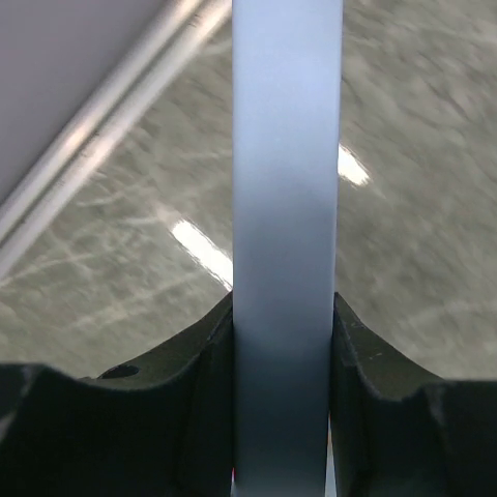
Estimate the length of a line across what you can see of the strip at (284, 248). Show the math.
True size ≈ 2.5 cm
Edges: (234, 248), (334, 248)
Size in pixels = 334 - 234 = 100 px
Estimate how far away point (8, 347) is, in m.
0.292
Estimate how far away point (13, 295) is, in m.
0.285
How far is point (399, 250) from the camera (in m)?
0.274
